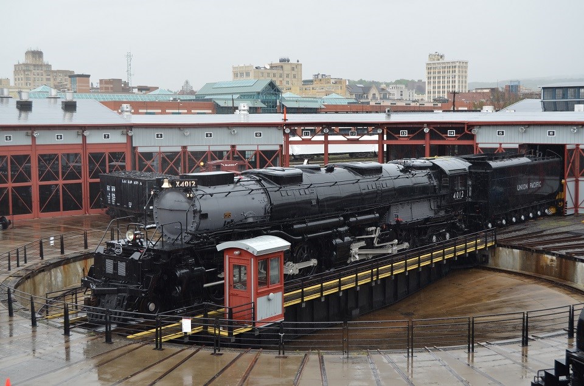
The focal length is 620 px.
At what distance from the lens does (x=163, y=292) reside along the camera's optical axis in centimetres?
2000

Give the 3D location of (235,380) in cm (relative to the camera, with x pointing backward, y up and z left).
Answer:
(-1505, -456, 138)

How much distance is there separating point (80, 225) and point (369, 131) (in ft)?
74.3

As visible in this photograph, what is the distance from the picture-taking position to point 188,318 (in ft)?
57.4

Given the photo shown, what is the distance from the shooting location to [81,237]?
3456 cm

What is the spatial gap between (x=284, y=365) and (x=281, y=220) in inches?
308

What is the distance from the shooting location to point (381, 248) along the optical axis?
29.0 metres

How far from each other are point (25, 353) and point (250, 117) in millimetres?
36035

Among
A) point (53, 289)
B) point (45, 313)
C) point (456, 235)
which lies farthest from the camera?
point (456, 235)

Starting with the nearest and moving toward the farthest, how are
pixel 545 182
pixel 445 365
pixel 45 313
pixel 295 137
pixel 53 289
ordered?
pixel 445 365
pixel 45 313
pixel 53 289
pixel 545 182
pixel 295 137

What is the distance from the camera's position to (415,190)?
100 feet

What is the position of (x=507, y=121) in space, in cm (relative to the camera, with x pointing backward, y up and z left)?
(-4353, 505, -1518)

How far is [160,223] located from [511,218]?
2511 cm

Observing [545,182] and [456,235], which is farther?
[545,182]

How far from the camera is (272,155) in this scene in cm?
4825

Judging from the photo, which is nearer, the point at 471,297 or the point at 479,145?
the point at 471,297

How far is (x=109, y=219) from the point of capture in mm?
40750

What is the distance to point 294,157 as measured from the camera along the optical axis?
242 feet

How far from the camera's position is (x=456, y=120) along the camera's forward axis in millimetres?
45812

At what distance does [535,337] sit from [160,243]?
12.5m

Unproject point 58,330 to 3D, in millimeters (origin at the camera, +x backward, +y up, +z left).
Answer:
(-18953, -4233, 7170)

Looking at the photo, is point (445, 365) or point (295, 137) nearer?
point (445, 365)

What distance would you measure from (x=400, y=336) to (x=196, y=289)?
859cm
